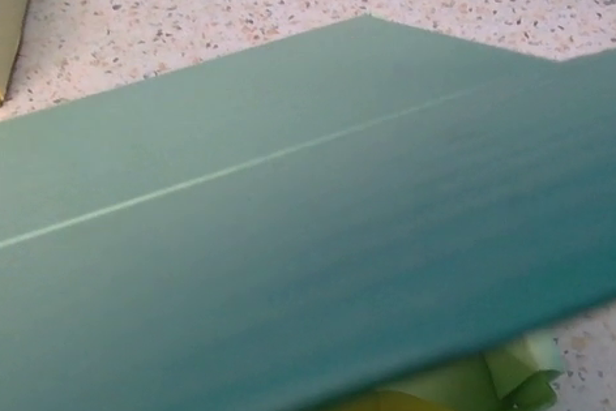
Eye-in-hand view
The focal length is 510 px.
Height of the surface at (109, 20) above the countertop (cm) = 0.0
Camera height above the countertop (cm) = 14.1
